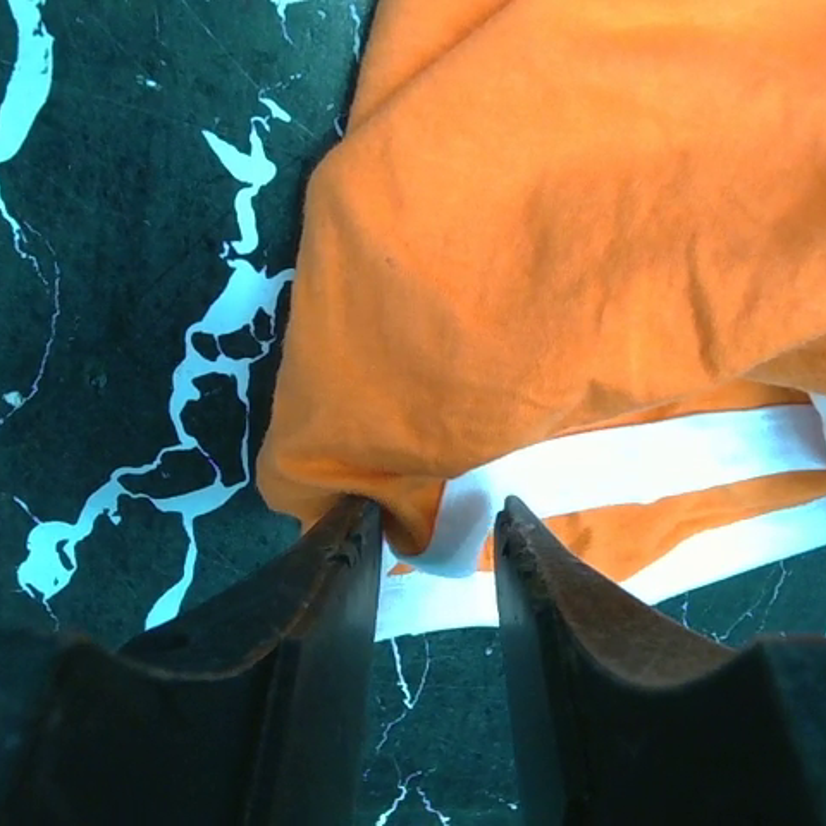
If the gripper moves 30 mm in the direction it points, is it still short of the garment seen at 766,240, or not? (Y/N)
N
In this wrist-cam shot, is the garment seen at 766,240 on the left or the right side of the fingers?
Relative to my fingers, the garment seen at 766,240 is on my right.
